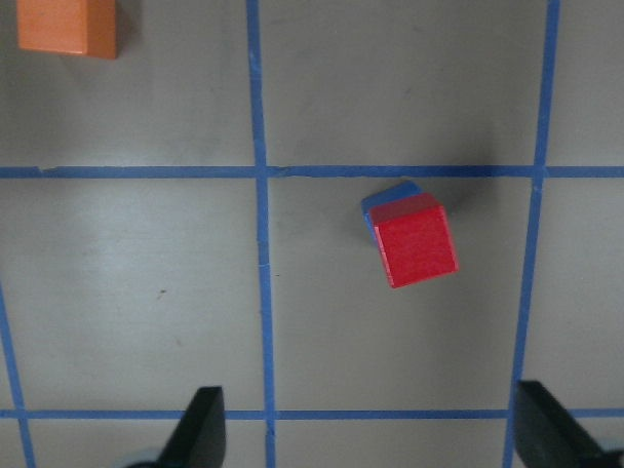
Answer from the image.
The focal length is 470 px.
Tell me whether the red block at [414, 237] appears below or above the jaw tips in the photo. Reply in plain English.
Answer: The red block at [414, 237] appears above the jaw tips in the photo.
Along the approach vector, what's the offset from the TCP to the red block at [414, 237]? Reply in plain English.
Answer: The fingertips would draw even with the red block at [414, 237] after a forward move of 6.6 inches.
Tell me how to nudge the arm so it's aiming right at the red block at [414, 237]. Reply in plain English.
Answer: Relative to where the gripper currently aims, the red block at [414, 237] lies 1.7 inches to the right and 1.3 inches up.
